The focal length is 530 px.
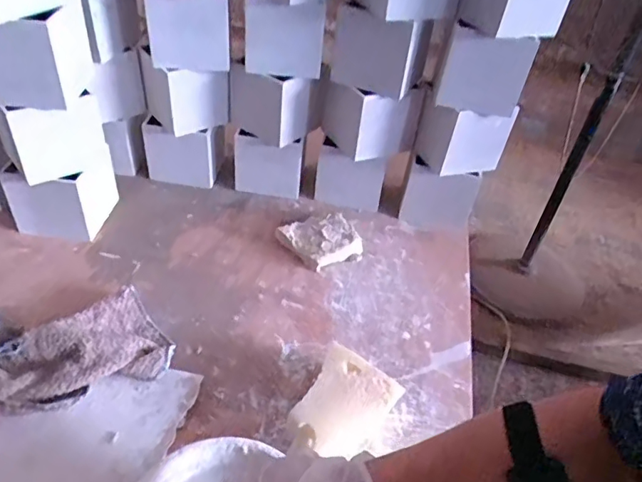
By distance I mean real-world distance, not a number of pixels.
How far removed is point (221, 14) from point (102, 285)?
42.0cm

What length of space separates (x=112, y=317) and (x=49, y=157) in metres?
0.237

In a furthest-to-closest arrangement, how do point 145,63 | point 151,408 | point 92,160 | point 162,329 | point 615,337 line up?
point 615,337 → point 145,63 → point 92,160 → point 162,329 → point 151,408

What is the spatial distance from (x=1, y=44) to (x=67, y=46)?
0.073 metres

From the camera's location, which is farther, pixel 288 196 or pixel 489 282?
pixel 489 282

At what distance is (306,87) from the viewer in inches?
33.16

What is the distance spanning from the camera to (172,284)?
75.4 cm

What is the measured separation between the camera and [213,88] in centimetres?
83.7

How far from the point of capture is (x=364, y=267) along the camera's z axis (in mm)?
802

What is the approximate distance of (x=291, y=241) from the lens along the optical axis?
0.812 m

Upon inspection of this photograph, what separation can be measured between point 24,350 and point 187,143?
0.426m

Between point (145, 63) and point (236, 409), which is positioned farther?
point (145, 63)

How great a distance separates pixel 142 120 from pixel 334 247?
0.413 metres

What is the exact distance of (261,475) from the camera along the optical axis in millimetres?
397

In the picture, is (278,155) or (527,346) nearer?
(278,155)

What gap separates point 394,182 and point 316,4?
12.06 inches

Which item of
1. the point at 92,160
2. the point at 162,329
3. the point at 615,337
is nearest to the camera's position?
the point at 162,329

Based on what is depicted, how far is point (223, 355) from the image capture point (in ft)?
2.140

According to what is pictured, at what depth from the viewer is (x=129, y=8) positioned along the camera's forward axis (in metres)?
0.806

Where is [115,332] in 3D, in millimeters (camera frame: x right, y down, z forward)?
(-257, 115, 660)

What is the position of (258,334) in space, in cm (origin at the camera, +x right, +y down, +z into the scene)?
(-8.1, 12.1, 68.5)

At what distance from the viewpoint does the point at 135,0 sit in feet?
2.617

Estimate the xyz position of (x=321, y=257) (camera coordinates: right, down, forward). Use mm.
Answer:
(1, 25, 775)
